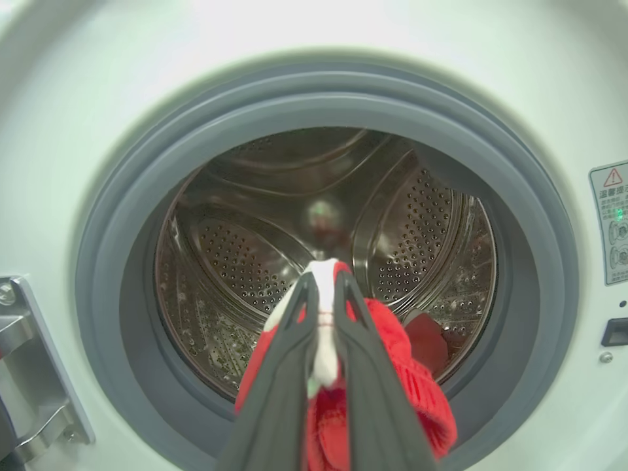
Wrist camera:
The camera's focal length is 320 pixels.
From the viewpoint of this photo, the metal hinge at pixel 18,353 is 205 mm away.
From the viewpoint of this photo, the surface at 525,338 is 223 mm away.
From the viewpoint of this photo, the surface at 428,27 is 135 mm away.
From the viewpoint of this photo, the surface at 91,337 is 210 mm away.
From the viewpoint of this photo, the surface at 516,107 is 149 mm away.
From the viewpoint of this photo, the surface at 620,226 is 172 mm away.
